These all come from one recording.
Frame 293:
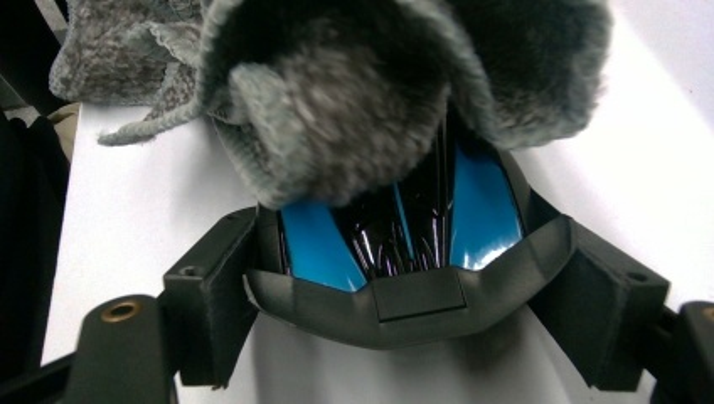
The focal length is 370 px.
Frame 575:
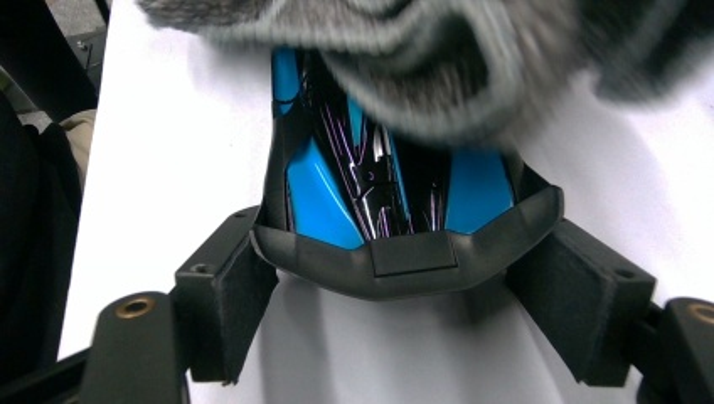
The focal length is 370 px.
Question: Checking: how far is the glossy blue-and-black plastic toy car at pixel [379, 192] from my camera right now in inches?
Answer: 3.1

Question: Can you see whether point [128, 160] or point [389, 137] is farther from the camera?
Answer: point [128, 160]

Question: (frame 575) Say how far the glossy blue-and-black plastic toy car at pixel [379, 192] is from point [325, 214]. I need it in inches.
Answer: 0.5

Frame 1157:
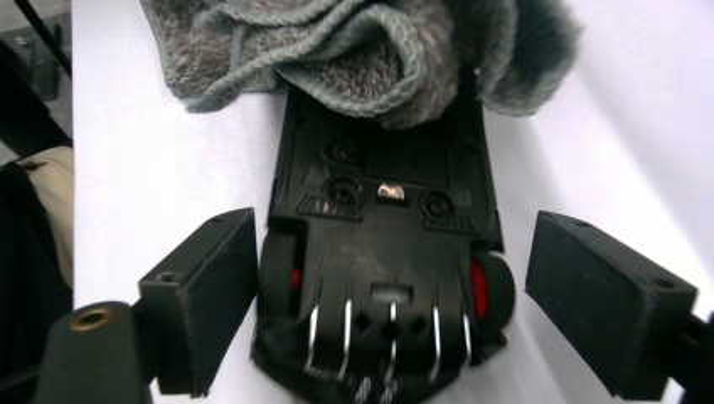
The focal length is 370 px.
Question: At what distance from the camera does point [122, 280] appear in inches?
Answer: 5.2

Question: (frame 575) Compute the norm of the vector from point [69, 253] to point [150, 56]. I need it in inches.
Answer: 4.7

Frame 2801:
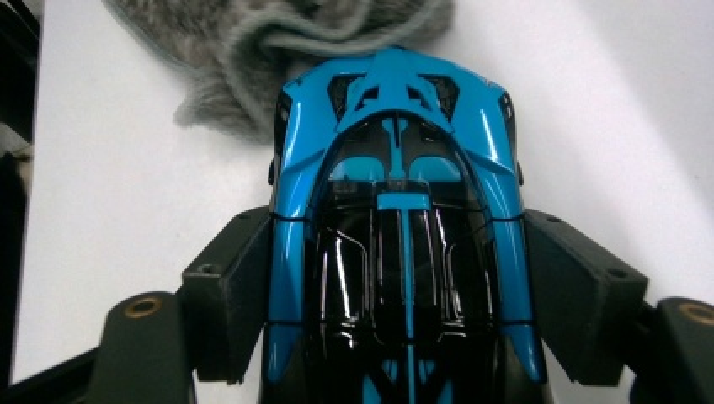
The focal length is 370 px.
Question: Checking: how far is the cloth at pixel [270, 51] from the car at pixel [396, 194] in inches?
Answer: 2.9

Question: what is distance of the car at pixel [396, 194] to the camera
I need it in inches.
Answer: 3.2

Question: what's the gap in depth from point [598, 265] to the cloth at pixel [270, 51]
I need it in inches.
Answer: 2.3

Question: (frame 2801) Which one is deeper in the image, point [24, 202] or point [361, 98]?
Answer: point [24, 202]

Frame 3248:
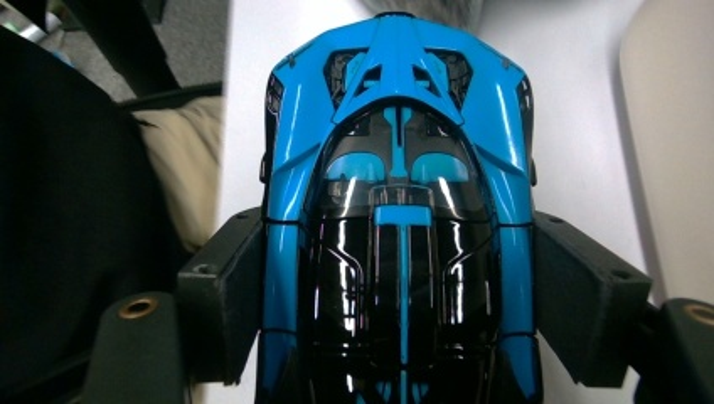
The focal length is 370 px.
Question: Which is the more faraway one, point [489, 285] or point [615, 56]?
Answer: point [615, 56]

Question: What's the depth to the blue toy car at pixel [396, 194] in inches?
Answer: 3.0

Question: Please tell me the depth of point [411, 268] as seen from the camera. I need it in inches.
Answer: 2.9

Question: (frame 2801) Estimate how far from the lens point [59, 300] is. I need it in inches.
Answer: 4.6

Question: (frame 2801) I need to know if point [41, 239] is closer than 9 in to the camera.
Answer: Yes.

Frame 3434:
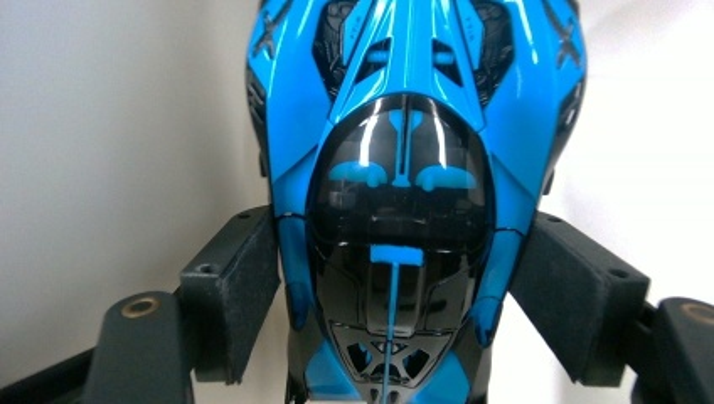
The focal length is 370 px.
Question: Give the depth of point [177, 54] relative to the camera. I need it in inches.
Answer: 6.8

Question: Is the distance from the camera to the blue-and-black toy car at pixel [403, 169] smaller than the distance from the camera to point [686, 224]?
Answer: Yes.

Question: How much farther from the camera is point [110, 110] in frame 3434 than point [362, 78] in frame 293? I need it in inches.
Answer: 4.0

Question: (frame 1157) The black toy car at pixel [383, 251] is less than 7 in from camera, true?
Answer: Yes.

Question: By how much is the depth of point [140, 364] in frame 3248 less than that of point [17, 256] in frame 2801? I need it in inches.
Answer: 6.1

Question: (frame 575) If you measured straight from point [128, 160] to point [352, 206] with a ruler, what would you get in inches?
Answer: 3.9

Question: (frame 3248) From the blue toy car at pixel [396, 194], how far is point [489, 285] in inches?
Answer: 1.1

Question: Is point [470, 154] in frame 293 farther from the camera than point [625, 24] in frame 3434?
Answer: No.

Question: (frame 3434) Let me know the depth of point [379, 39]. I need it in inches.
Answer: 2.7

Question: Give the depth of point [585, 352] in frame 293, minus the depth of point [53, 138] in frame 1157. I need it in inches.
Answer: -13.8

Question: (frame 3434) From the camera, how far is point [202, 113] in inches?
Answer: 6.7

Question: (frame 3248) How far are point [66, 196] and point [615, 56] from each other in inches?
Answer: 11.9

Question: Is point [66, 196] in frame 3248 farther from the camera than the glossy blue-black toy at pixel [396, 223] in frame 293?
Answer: Yes.

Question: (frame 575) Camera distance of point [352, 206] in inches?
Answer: 3.1

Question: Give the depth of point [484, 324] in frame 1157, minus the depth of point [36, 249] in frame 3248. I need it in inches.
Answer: -3.8

